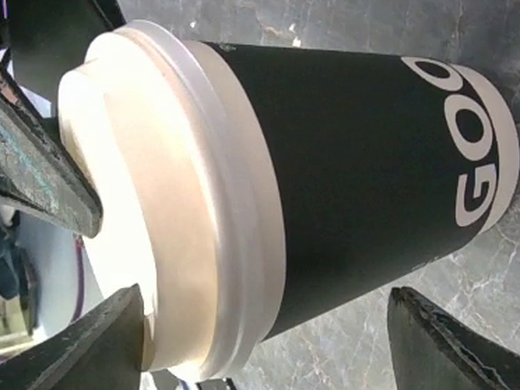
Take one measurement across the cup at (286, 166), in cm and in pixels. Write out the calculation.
True span: about 7.0 cm
Edges: (220, 43), (357, 295)
Apparent span = sqrt((357 - 220)^2 + (295 - 43)^2) = 287 px
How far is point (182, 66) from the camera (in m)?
0.126
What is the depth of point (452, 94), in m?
0.171
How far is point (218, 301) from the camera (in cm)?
12.5
